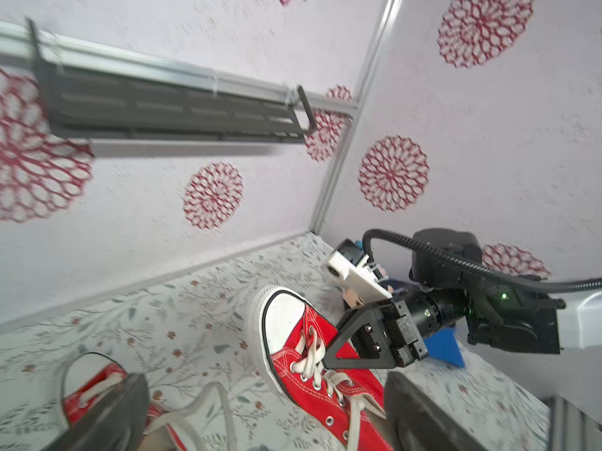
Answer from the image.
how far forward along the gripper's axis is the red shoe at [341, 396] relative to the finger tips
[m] 0.10 m
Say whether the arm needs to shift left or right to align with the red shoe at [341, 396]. right
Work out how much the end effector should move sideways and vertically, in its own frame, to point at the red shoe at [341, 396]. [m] right by 0.07 m / down by 0.15 m
